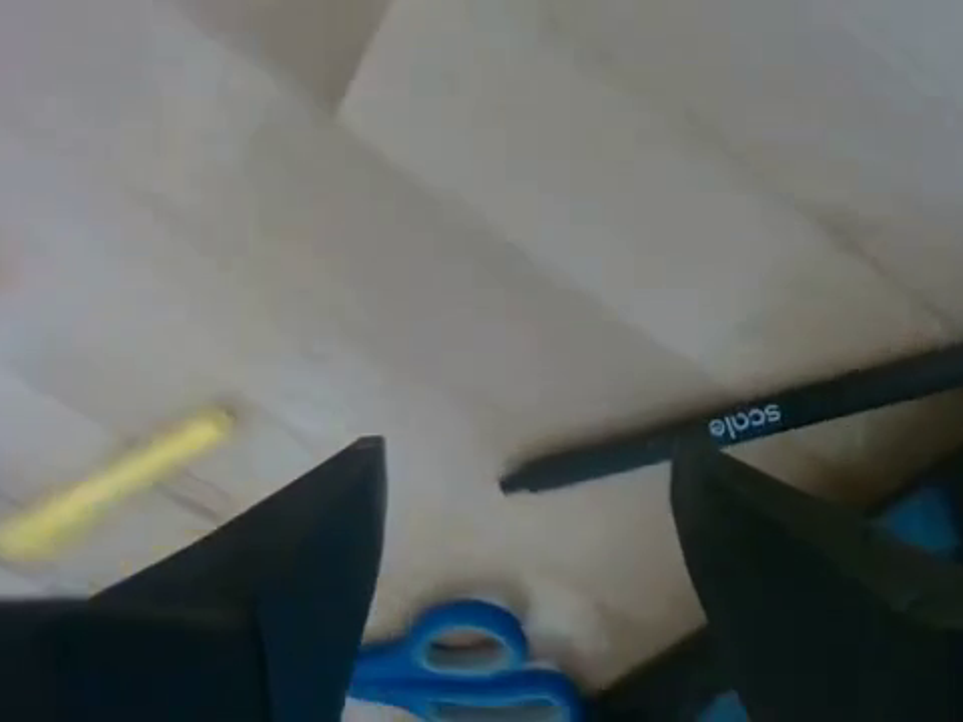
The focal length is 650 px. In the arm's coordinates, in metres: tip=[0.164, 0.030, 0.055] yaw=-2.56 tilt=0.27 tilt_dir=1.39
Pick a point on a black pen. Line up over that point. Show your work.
Black pen: at (775, 418)
Spot straight below the gripper: (561, 303)
Offset right in the picture ≈ 0.057 m
Offset up in the picture ≈ -0.027 m
Picture right, in the arm's axes = (cos(yaw), sin(yaw)) = (cos(-2.56), sin(-2.56)) = (-0.836, -0.549)
Picture up, in the arm's axes = (-sin(yaw), cos(yaw)) = (0.549, -0.836)
Move = offset right * picture right + offset up * picture up = 0.057 * (-0.836, -0.549) + (-0.027) * (0.549, -0.836) = (-0.062, -0.009) m
Goal = tip + move = (0.164, 0.030) + (-0.062, -0.009) = (0.102, 0.021) m
Distance to move = sqrt((-0.062)^2 + (-0.009)^2) = 0.063 m
Lined up before the move (within 0.02 m)? 0.063 >= 0.02, so no
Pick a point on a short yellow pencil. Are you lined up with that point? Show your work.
Short yellow pencil: at (113, 482)
Spot straight below the gripper: (561, 303)
Offset right in the picture ≈ -0.142 m
Offset up in the picture ≈ -0.076 m
Picture right, in the arm's axes = (cos(yaw), sin(yaw)) = (cos(-2.56), sin(-2.56)) = (-0.836, -0.549)
Picture up, in the arm's axes = (-sin(yaw), cos(yaw)) = (0.549, -0.836)
Move = offset right * picture right + offset up * picture up = -0.142 * (-0.836, -0.549) + (-0.076) * (0.549, -0.836) = (0.077, 0.141) m
Goal = tip + move = (0.164, 0.030) + (0.077, 0.141) = (0.241, 0.171) m
Distance to move = sqrt(0.077^2 + 0.141^2) = 0.161 m
Lined up (within 0.02 m)? 0.161 >= 0.02, so no
